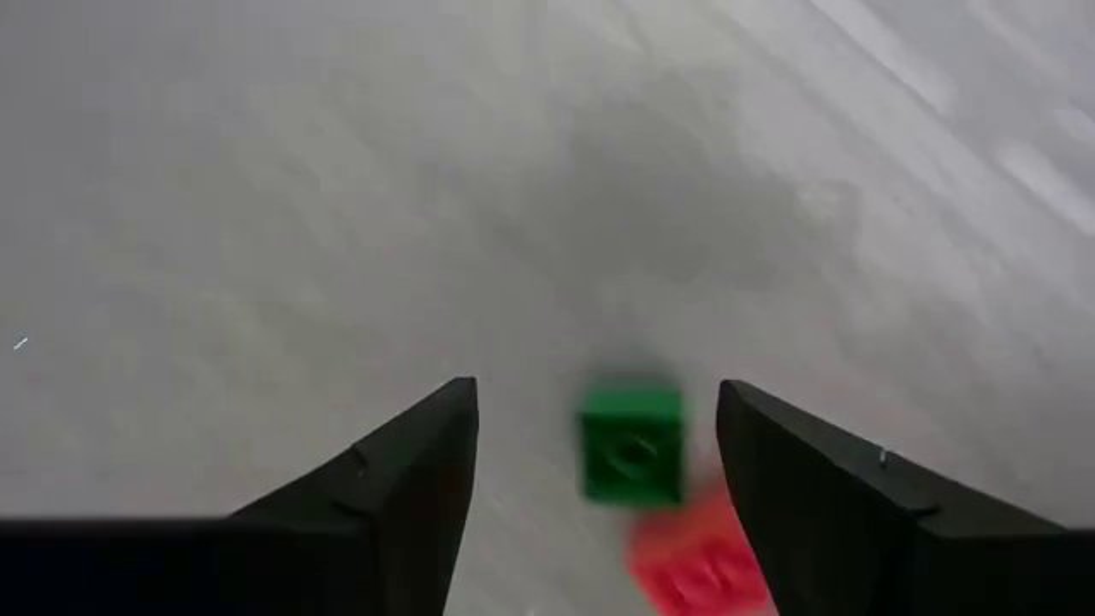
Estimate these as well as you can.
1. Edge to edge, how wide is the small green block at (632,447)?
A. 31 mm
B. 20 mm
A.
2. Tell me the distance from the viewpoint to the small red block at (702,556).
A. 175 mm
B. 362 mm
A.
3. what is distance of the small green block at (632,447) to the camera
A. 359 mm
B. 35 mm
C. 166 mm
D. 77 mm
C.
